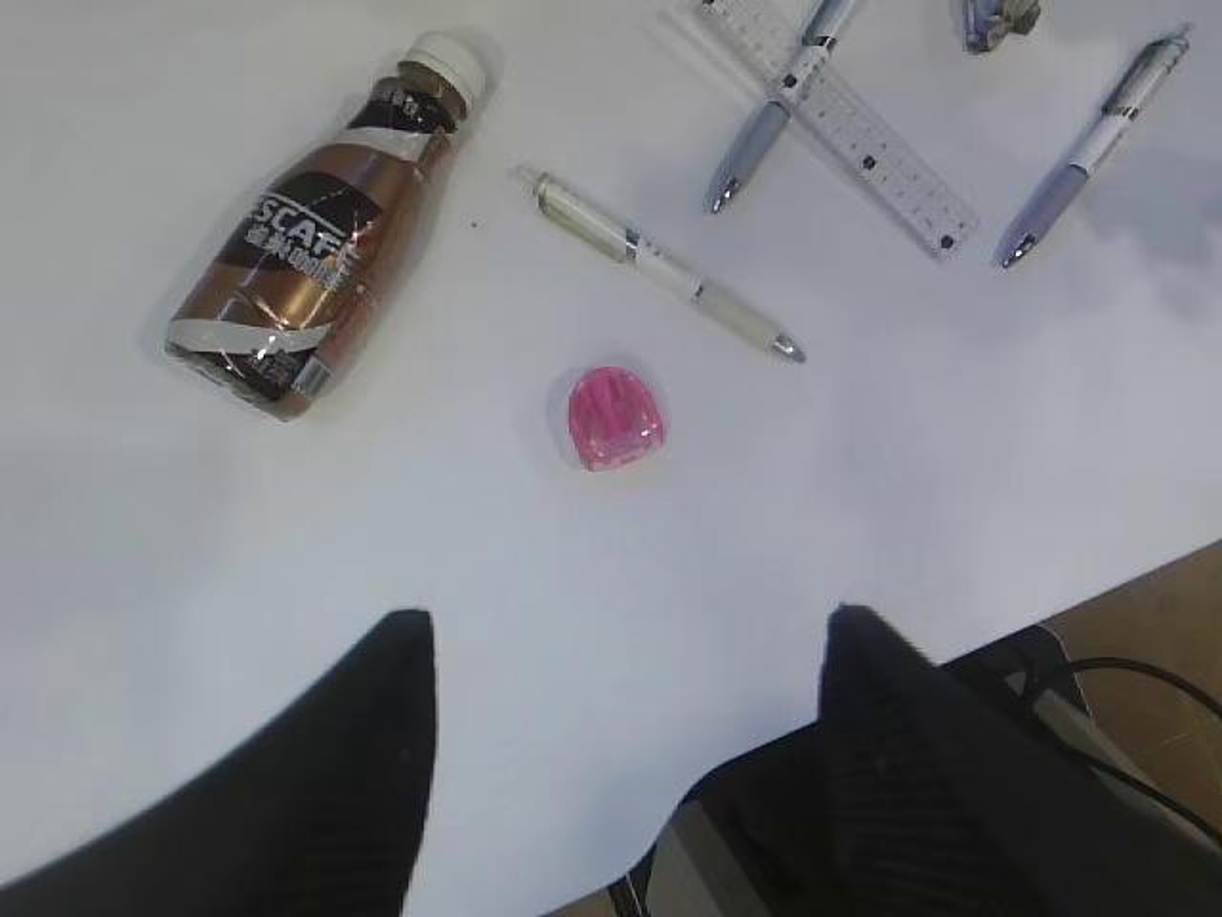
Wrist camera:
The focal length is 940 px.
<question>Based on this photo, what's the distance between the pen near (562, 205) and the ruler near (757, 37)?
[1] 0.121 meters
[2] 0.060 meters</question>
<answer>[1] 0.121 meters</answer>
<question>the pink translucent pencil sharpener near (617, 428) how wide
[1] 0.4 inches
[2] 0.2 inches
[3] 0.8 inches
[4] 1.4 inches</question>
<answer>[4] 1.4 inches</answer>
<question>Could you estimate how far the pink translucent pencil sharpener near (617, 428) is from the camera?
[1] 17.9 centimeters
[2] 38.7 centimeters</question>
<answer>[2] 38.7 centimeters</answer>
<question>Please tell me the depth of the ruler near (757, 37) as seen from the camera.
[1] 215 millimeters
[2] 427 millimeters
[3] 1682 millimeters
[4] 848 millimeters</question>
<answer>[2] 427 millimeters</answer>
